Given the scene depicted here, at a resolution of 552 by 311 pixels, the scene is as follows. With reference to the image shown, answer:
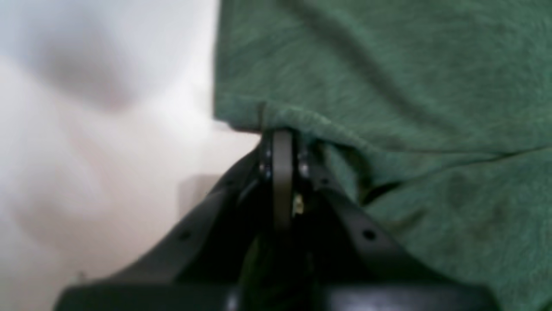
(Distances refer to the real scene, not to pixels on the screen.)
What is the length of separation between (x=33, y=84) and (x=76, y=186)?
7.2 cm

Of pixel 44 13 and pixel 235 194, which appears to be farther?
pixel 44 13

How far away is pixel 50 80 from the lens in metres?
0.14

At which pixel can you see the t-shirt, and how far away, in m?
(388, 87), 0.129 m

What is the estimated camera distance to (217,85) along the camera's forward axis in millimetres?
130

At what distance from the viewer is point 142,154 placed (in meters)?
0.14

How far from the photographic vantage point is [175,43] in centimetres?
13.5

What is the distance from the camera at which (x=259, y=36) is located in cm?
12.9

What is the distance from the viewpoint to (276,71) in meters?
0.13

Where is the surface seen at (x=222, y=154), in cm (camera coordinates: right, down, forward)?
(-3.3, -0.2, 13.2)

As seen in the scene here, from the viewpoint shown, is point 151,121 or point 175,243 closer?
point 175,243

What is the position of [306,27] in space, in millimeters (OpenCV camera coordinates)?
(14, -72, 130)

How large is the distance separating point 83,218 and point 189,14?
135 millimetres

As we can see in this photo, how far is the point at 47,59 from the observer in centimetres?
14.4

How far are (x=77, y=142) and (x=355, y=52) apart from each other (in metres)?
0.17

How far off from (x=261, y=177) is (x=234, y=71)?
2.67 inches

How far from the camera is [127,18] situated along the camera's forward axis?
139mm

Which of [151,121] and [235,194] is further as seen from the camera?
[151,121]
